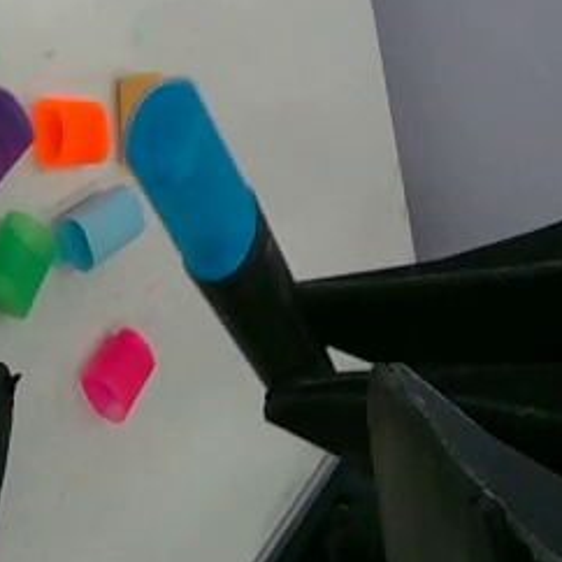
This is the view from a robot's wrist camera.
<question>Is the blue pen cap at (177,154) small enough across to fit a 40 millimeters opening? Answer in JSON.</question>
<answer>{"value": true}</answer>
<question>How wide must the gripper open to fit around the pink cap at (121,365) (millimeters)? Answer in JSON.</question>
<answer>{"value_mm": 25}</answer>
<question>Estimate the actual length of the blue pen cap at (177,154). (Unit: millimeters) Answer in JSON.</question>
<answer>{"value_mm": 37}</answer>
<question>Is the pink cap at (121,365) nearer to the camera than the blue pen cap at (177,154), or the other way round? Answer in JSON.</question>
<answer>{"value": "blue pen cap"}</answer>
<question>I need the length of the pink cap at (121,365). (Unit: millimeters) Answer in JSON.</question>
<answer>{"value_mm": 35}</answer>
